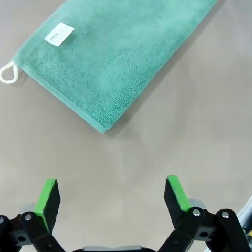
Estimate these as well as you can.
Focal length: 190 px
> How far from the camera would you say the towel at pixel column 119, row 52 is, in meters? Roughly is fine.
Maybe 0.23 metres.
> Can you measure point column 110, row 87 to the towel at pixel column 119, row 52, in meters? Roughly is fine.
They're about 0.05 metres apart.
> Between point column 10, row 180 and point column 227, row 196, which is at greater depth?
It's point column 227, row 196.
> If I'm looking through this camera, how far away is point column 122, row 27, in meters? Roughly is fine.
Estimated at 0.23 metres.
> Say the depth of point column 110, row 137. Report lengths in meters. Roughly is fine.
Approximately 0.25 metres.
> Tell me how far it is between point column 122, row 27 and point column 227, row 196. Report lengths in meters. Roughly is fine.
Roughly 0.31 metres in a straight line.
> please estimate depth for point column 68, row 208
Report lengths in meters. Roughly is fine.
I'd say 0.25 metres.
